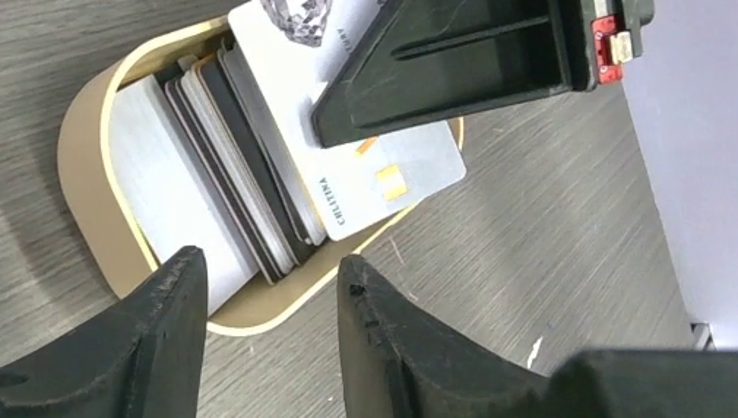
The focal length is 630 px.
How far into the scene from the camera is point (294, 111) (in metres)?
0.205

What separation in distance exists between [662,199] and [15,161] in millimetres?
606

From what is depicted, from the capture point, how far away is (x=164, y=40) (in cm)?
18.9

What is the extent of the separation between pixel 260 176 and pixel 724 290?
582 millimetres

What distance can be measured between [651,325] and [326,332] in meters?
0.401

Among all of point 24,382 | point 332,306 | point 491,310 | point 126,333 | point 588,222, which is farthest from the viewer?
point 588,222

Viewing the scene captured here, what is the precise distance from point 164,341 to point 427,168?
0.470 ft

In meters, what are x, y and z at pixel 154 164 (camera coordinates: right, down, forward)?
(-0.074, -0.015, 0.209)

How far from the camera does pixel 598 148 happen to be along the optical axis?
0.549 metres

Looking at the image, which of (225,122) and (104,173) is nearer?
(104,173)

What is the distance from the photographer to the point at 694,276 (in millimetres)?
670

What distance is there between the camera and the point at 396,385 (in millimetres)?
77

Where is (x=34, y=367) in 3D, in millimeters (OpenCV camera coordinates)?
(-42, 20, 74)

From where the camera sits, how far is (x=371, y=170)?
216 mm

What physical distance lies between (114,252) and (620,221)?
471 mm

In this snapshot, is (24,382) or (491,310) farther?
(491,310)

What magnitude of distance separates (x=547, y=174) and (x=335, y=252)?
269 millimetres

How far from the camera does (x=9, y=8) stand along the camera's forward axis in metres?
0.195

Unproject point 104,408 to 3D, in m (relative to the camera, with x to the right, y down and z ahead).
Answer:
(-0.027, 0.020, 0.061)

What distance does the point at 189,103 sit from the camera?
21.7 cm

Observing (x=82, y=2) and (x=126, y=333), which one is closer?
(x=126, y=333)

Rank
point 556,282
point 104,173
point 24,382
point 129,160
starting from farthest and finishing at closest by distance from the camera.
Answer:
point 556,282 > point 129,160 > point 104,173 > point 24,382

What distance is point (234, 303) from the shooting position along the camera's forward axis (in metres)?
0.227
